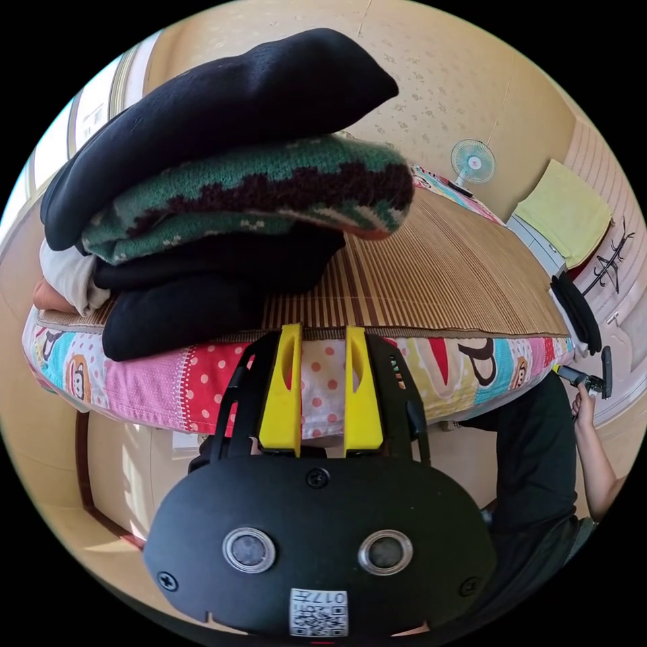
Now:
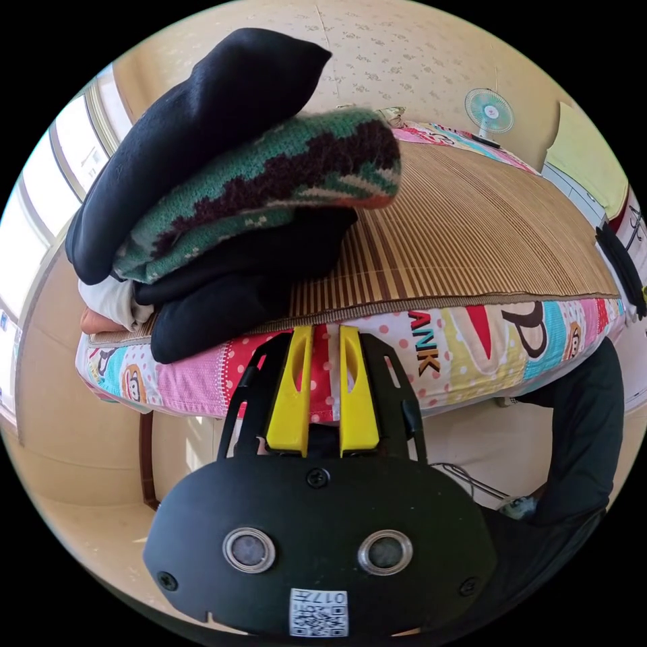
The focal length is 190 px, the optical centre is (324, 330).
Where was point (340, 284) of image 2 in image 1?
[317, 305]
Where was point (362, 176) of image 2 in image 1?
[375, 210]
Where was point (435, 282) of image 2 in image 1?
[403, 313]
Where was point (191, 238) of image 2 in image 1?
[176, 224]
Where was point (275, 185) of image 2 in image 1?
[297, 195]
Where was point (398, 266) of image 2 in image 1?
[372, 295]
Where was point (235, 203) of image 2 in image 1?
[249, 200]
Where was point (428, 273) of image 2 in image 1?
[397, 305]
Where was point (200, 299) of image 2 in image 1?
[170, 294]
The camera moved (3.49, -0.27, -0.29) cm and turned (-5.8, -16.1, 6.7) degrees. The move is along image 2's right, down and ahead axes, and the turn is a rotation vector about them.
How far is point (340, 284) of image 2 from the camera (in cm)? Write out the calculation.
Same point in image 1: (317, 305)
Lens distortion: small
Without the rotation = (317, 305) rotated by (5.8, 16.1, -6.7) degrees = (367, 282)
Disparity in x = 367 - 340 = 27 px
Pixels from centre = 367 - 324 = 43 px
Depth = (focal length · move right - pixels from centre · move ahead) / disparity = (190 · 3.49 - 43 · (-0.29)) / 27 = (663.1 - (-12.47)) / 27 = 675.57 / 27 = 25.0 cm
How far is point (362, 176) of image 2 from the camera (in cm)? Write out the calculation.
Same point in image 1: (375, 210)
Lens distortion: too large to triangulate
Depth ≈ 10.9 cm
